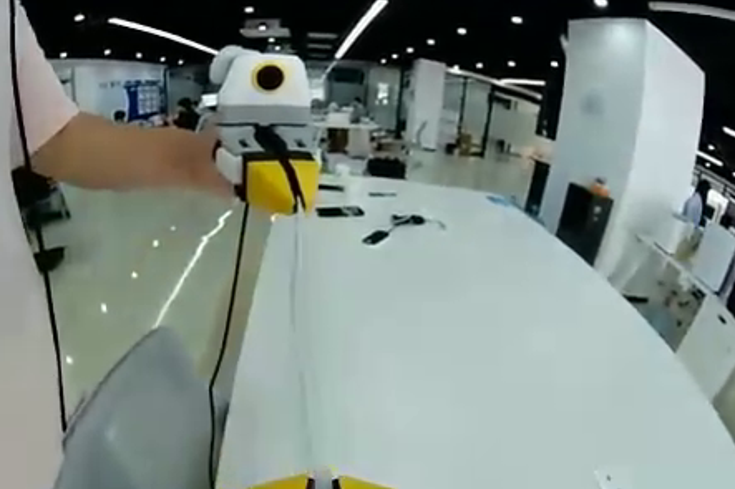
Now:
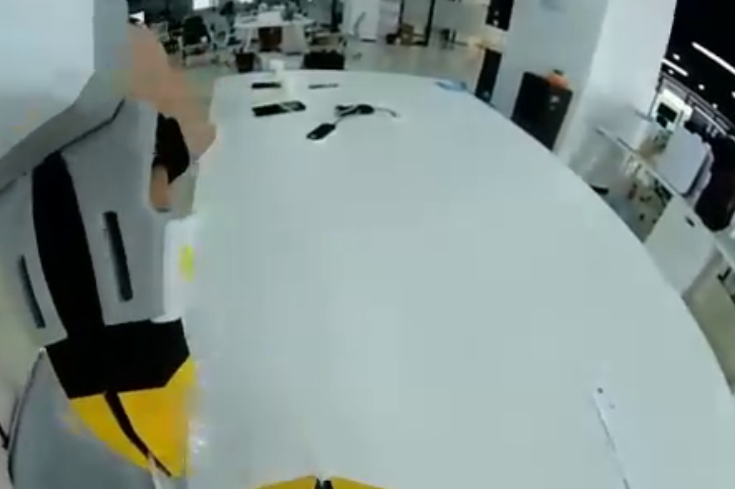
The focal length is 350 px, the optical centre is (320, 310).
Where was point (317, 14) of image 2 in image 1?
[383, 119]
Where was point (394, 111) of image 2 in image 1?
[444, 224]
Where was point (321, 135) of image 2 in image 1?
[375, 240]
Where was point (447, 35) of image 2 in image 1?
[502, 146]
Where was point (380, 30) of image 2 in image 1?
[440, 140]
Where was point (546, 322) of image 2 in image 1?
[561, 417]
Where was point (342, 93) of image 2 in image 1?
[398, 203]
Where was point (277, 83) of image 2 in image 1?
[341, 187]
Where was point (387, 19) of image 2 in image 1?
[447, 128]
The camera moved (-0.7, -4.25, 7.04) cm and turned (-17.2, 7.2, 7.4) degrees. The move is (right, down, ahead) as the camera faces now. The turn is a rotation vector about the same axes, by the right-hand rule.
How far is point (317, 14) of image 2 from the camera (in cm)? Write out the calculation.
Match in image 1: (383, 119)
Lens distortion: too large to triangulate
Depth by eye ≈ 436.7 cm
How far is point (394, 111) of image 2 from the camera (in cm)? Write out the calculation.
Match in image 1: (444, 224)
Lens distortion: too large to triangulate
Depth by eye ≈ 101.0 cm
